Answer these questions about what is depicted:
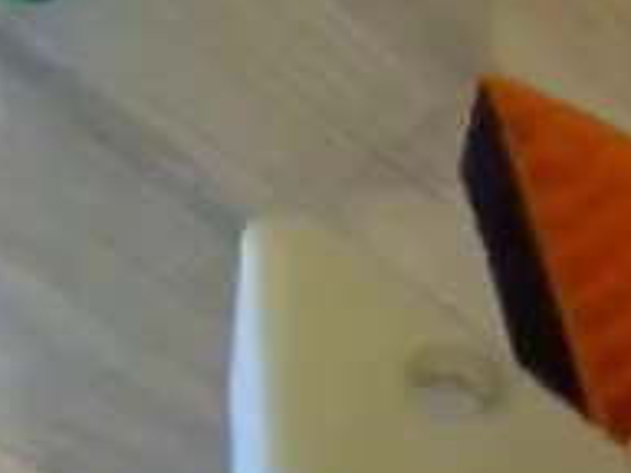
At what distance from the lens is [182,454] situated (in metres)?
0.298

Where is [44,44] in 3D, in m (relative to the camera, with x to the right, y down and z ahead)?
(-0.057, -0.040, 0.245)

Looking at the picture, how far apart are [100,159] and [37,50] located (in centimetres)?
2.9

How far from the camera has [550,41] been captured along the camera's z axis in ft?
0.907

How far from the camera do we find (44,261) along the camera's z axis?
0.874 ft

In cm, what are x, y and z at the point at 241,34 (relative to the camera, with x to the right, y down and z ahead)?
(-1.6, -4.4, 25.6)

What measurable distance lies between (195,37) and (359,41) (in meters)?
0.037

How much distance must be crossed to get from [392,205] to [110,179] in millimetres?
67

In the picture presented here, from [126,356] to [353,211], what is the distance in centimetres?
6.3

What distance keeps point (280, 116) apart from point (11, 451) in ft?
0.338

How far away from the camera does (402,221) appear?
28.6 centimetres

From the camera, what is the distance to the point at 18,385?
0.911 feet

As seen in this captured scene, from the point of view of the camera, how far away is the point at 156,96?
25.7 cm

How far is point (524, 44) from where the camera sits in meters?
0.275

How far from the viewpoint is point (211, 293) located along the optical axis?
0.281 meters

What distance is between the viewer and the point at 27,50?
24.5cm

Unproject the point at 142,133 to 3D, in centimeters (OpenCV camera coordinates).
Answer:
(-3.8, -2.3, 26.0)
